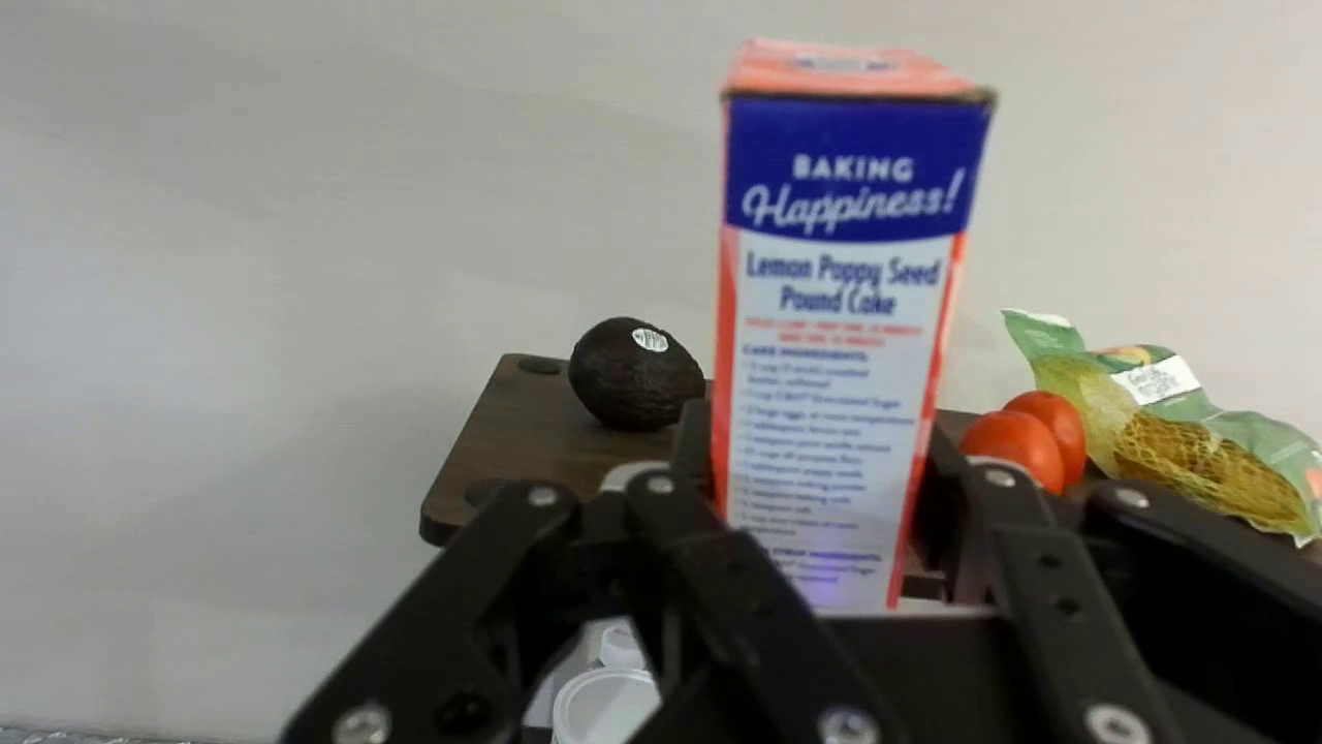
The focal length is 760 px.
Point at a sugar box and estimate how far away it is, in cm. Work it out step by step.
Pixel: (842, 331)
Edges: (718, 303), (943, 346)
Apparent size = √((943 − 718)² + (346 − 303)²) = 229 px
True size ≈ 3.6 cm
Distance from the camera = focal length × true size / apparent size = 760 × 3.6 / 229 = 11.9 cm
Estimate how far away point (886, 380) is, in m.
0.123
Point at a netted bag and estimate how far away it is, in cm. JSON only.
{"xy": [1188, 445], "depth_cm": 49.2}
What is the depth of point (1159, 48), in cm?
68.6
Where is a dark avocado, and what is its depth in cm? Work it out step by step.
Pixel: (635, 376)
Edges: (592, 415), (673, 337)
Apparent size = √((673 − 592)² + (415 − 337)²) = 112 px
True size ≈ 6.9 cm
Distance from the camera = focal length × true size / apparent size = 760 × 6.9 / 112 = 46.8 cm
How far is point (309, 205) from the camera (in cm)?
67.1
